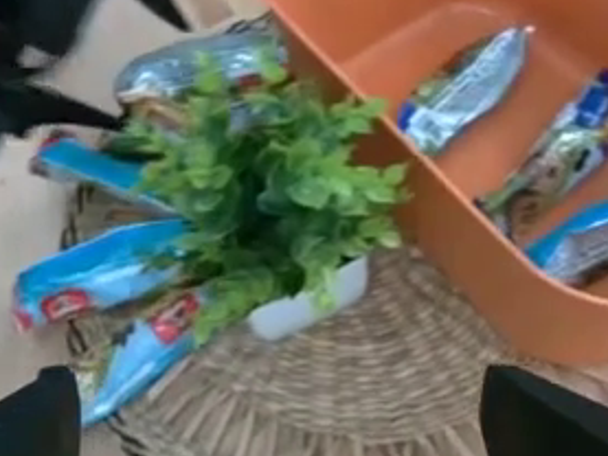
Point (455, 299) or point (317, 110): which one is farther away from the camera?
Point (455, 299).
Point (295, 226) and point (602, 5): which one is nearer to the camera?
Point (295, 226).
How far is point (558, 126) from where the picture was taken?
0.416 m.
